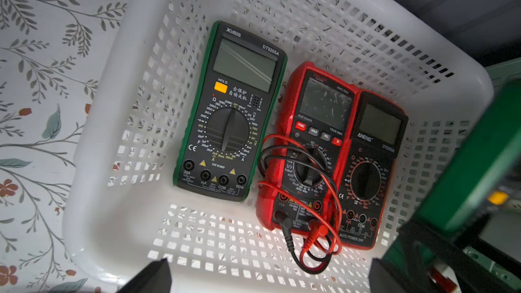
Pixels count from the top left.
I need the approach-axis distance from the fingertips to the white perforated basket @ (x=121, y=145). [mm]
About 68 millimeters
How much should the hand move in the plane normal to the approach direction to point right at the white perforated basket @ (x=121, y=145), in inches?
Left 3.9 inches, then up 1.0 inches
